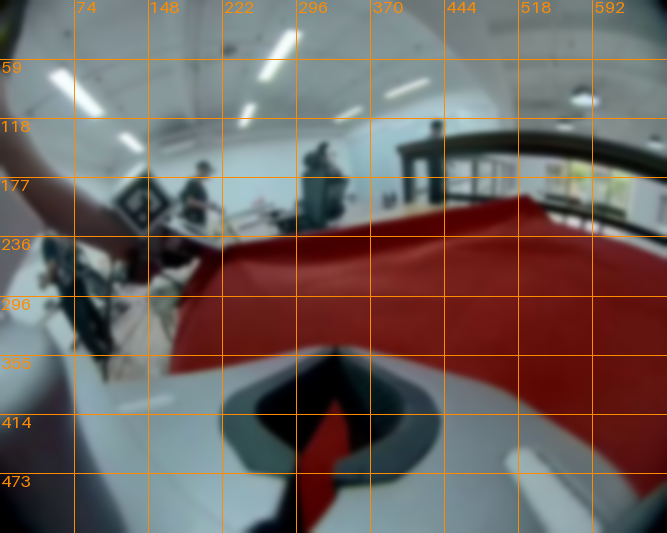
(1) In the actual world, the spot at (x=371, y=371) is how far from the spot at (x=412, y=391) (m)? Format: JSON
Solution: {"estimate_m": 0.023}
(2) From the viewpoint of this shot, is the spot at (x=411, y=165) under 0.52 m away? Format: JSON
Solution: {"estimate": false}
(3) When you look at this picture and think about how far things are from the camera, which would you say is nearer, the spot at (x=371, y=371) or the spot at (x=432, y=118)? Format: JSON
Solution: {"estimate": "spot at (x=371, y=371)"}
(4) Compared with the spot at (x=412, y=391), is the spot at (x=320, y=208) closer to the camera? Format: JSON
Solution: {"estimate": false}
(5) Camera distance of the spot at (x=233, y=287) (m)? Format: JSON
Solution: {"estimate_m": 0.247}
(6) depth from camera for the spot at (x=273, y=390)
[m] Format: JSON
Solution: {"estimate_m": 0.064}
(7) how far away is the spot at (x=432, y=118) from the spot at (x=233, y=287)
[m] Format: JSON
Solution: {"estimate_m": 5.922}
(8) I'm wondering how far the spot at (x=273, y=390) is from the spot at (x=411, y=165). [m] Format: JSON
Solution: {"estimate_m": 0.953}
